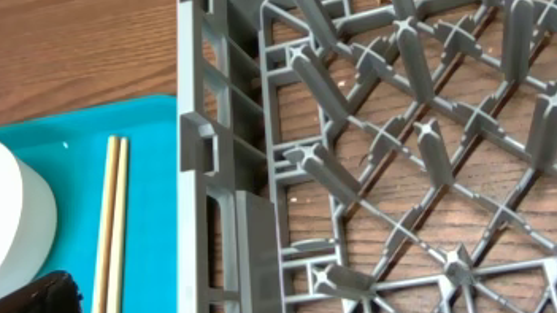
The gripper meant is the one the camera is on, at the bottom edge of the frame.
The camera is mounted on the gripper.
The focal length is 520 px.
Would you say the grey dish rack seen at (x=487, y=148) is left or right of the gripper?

Right

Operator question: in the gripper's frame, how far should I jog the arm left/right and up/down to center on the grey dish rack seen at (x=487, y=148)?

Right by 3.7 in and down by 2.8 in

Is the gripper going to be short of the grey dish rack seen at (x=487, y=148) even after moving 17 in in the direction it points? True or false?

False

